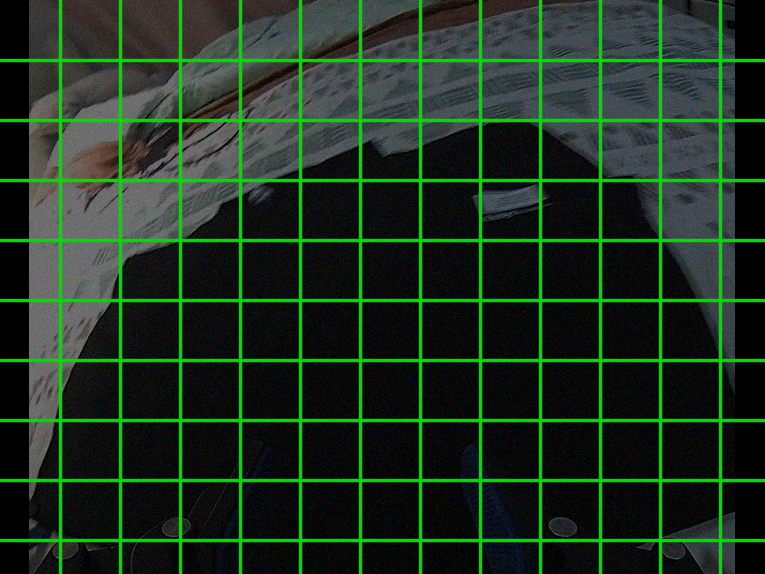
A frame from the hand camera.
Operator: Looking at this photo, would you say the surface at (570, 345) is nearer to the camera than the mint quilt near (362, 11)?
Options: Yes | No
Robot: Yes
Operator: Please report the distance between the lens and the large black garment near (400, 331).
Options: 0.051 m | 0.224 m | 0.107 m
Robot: 0.224 m
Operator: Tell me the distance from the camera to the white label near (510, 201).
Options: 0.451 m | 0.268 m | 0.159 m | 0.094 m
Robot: 0.268 m
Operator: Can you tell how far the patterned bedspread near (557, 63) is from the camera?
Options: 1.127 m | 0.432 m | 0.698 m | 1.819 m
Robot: 0.432 m
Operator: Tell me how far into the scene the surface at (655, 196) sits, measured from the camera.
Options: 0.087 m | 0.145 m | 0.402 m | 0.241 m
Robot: 0.241 m
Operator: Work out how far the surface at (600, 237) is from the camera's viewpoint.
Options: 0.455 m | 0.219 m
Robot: 0.219 m
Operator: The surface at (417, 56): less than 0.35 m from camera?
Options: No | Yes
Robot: No
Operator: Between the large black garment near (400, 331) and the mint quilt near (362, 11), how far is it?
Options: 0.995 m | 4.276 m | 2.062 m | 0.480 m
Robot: 0.995 m
